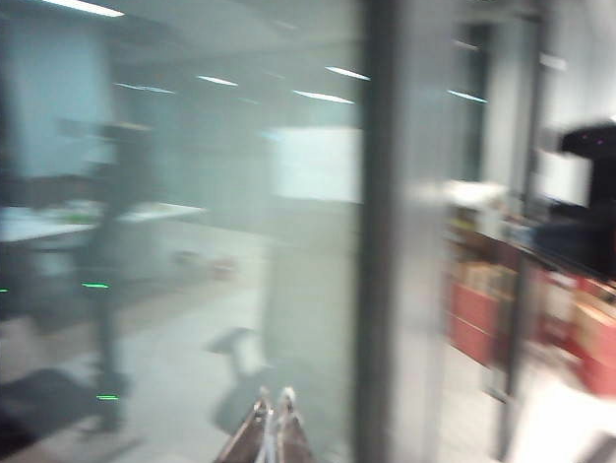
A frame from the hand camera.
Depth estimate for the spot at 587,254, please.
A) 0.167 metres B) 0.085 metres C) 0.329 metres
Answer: C
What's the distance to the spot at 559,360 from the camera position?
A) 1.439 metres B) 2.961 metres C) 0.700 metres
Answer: B
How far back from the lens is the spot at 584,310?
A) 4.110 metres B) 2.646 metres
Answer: B
